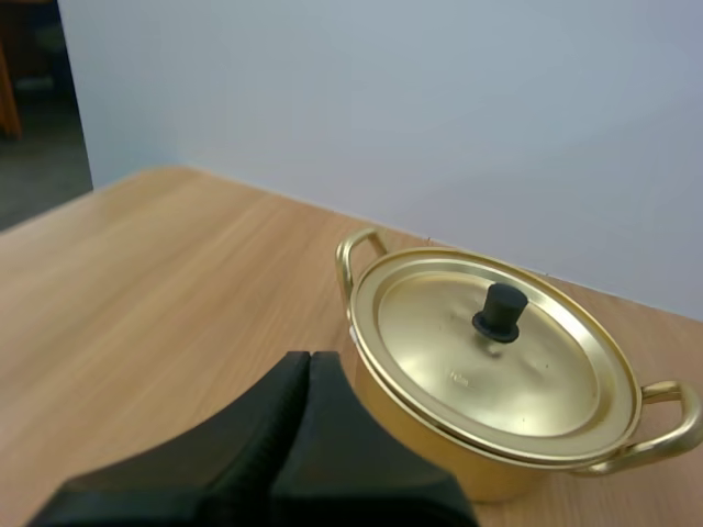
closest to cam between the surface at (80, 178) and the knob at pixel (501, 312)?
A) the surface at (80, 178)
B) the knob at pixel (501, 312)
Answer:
B
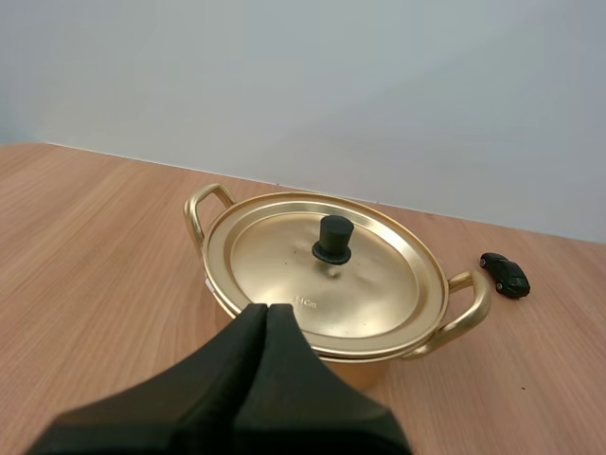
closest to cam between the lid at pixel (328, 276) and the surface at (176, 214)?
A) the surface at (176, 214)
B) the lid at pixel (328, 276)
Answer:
B
